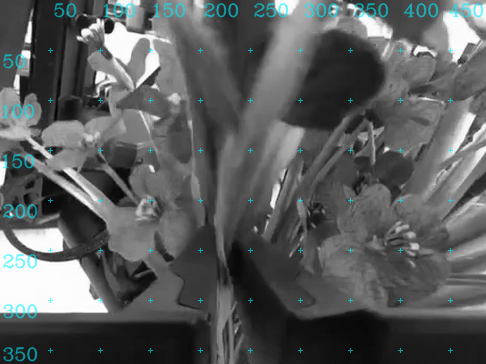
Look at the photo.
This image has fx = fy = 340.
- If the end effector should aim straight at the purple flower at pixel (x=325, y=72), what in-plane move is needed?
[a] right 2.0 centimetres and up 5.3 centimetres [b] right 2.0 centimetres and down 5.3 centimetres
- [a]
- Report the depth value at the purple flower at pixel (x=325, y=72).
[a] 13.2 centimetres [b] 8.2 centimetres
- [b]
